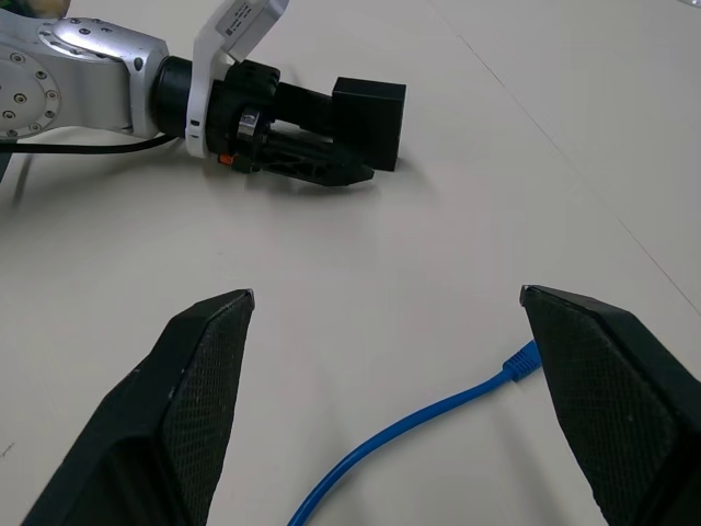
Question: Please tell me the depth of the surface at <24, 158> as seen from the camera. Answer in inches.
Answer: About 11.8 in.

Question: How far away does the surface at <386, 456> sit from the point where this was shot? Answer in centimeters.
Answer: About 18.6 cm.

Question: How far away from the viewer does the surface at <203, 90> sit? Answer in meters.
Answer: About 0.249 m.

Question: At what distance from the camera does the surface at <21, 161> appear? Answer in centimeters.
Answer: About 29.7 cm.

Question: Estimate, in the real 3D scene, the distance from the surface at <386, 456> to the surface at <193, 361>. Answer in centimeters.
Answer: About 14.3 cm.

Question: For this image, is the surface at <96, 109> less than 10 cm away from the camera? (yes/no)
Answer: No.

